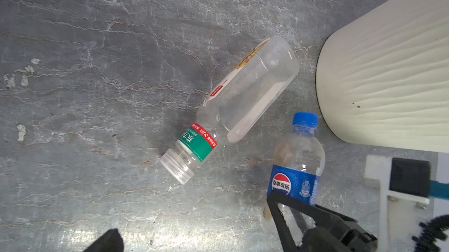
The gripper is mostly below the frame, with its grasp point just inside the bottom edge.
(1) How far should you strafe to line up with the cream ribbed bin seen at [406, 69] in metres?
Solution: In the left-right direction, the cream ribbed bin seen at [406, 69] is displaced from the claw by 0.241 metres to the right.
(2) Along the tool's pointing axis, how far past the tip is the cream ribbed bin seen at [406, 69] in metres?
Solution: Counting only the direction the gripper points, the cream ribbed bin seen at [406, 69] is ahead of the jaw tips by 0.176 metres.
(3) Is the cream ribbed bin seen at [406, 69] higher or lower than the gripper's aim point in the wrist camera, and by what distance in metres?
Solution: In the gripper frame, the vertical correction needed to align with the cream ribbed bin seen at [406, 69] is 0.050 metres up.
